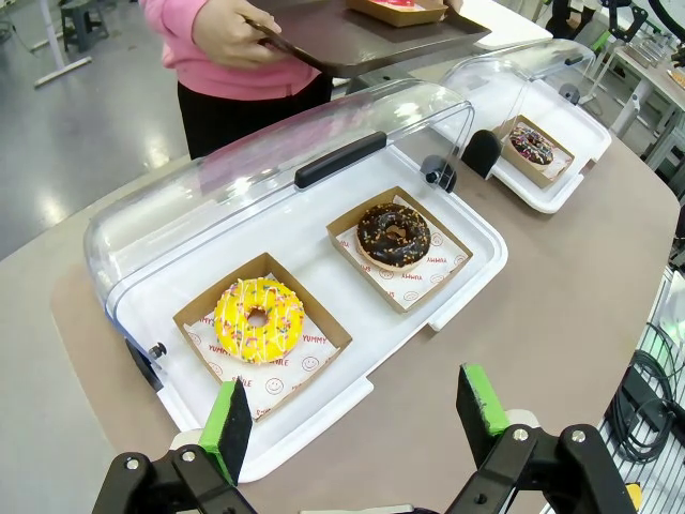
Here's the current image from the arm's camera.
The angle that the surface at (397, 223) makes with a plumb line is 84 deg.
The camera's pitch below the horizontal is 57 deg.
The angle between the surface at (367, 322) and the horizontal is 2 deg.
